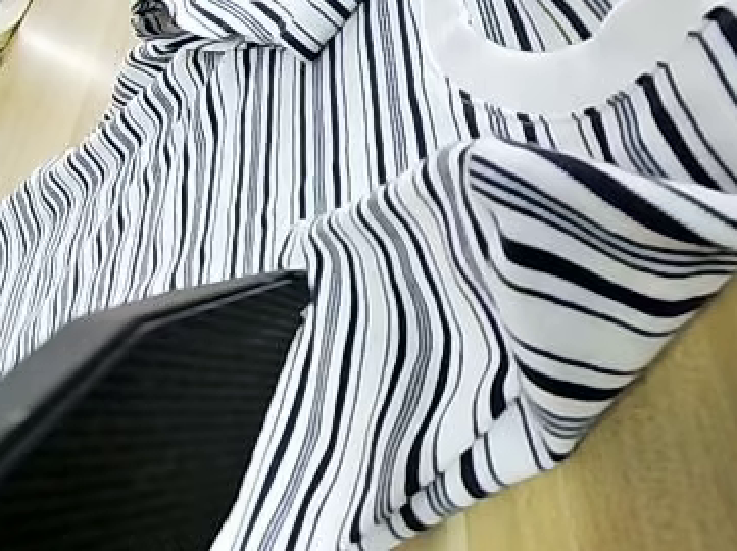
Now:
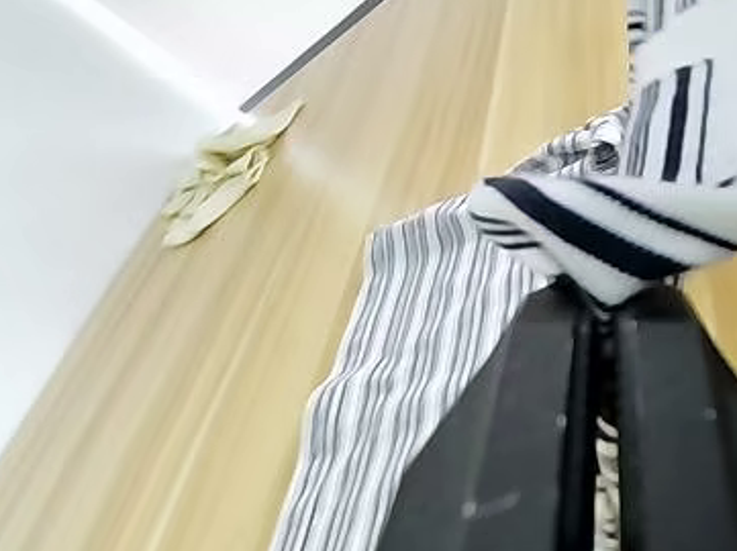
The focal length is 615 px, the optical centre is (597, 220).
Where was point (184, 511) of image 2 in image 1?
out of view
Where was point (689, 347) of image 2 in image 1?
on the gripper
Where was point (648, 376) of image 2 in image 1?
on the gripper
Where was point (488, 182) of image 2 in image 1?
moved
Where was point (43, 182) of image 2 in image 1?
out of view
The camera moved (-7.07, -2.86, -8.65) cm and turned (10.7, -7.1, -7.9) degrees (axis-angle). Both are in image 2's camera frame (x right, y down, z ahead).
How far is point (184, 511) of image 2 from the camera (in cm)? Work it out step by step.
Match in image 1: out of view, so can't triangulate
Estimated depth ≈ 40.1 cm
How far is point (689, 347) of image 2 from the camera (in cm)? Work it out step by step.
Match in image 1: it moves with the camera, so can't triangulate
Estimated depth ≈ 7.1 cm
